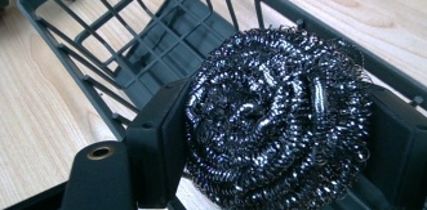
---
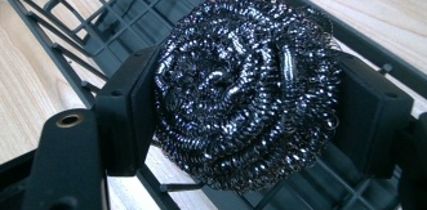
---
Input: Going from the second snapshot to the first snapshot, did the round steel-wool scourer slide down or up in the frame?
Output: down
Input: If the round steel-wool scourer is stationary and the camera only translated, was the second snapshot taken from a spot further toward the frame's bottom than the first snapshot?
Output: yes
